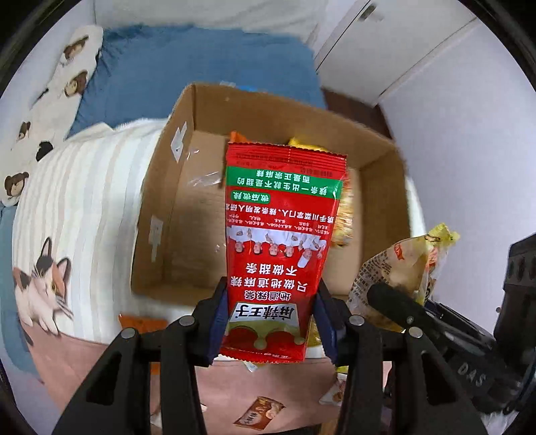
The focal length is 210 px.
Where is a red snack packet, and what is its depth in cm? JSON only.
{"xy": [281, 192], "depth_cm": 8.8}
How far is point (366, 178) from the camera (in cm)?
35.6
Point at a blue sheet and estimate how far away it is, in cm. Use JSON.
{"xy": [274, 67], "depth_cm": 71.5}
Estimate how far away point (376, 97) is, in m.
1.328
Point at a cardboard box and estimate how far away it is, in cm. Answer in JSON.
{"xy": [179, 253], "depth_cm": 26.0}
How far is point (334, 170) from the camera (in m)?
0.085
